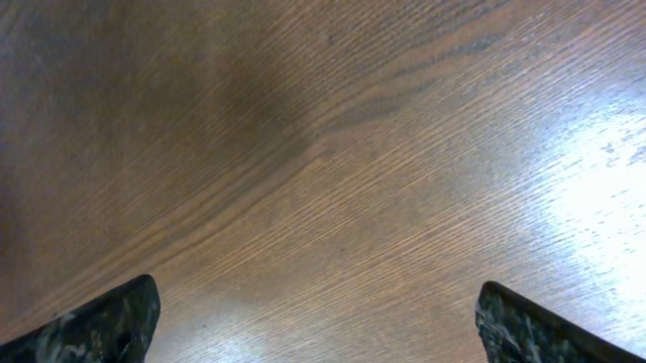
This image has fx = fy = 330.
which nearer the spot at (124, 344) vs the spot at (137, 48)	spot at (124, 344)
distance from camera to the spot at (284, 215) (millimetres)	206
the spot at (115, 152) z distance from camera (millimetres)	215
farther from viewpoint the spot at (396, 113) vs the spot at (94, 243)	spot at (94, 243)
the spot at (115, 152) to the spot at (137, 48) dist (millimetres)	70
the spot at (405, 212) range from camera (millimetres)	191
